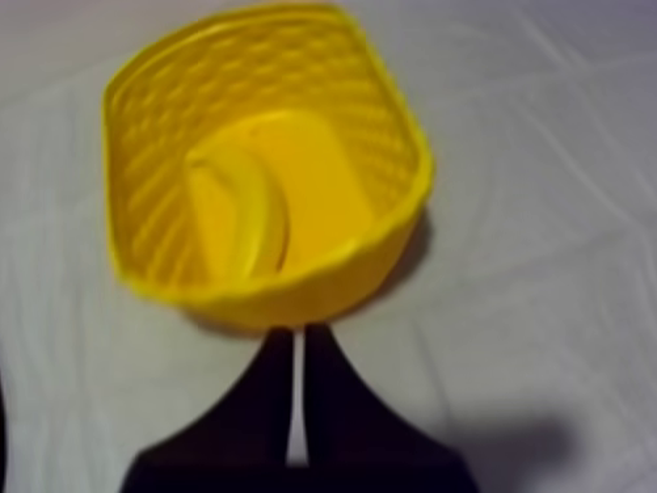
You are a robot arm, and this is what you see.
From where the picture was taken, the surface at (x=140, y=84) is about 34 cm away.
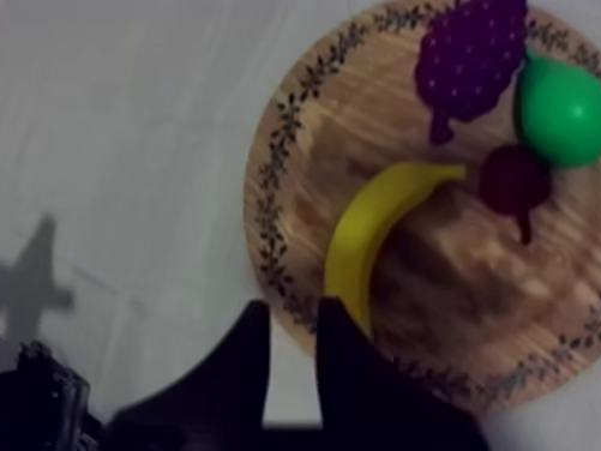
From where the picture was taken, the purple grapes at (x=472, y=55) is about 26 cm away.
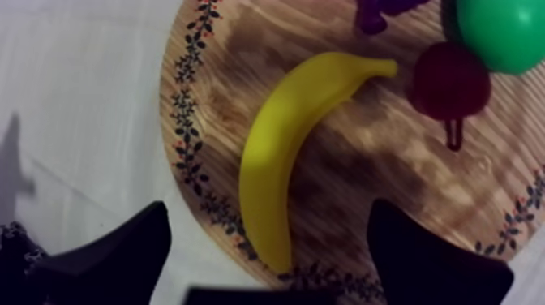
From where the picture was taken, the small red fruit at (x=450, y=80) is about 15 cm away.
